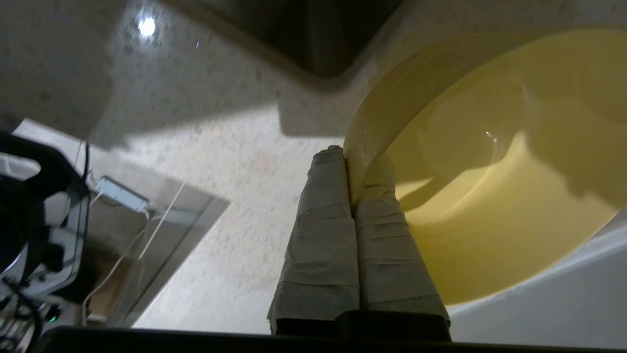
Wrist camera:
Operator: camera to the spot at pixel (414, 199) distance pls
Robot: 18.4 centimetres
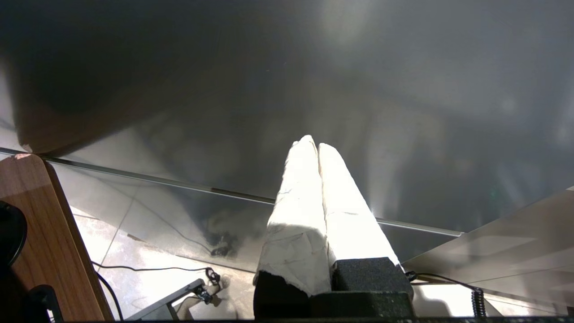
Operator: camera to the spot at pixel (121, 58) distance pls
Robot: 14.9 centimetres
